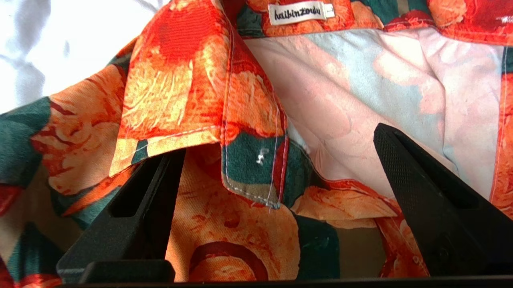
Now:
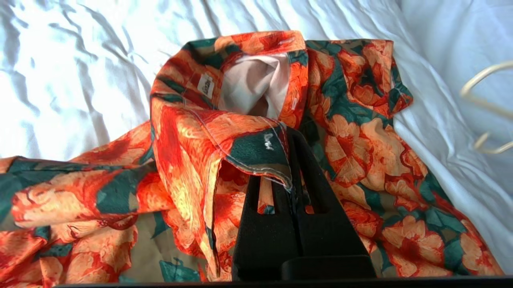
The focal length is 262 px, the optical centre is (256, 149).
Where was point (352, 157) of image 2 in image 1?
out of view
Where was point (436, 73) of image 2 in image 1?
out of view
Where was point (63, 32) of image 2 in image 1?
out of view
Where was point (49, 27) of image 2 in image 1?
out of view
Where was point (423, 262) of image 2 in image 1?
out of view
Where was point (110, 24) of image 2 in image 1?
out of view
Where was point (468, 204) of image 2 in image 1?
out of view
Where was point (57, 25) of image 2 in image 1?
out of view
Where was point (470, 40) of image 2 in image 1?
out of view
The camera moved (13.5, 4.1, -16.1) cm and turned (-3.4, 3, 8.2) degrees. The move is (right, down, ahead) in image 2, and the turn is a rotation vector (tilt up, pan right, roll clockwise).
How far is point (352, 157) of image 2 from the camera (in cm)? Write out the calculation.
Match in image 1: out of view, so can't triangulate
Depth: about 37.2 cm
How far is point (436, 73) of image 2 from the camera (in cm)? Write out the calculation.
Match in image 1: out of view, so can't triangulate
Depth: about 51.6 cm
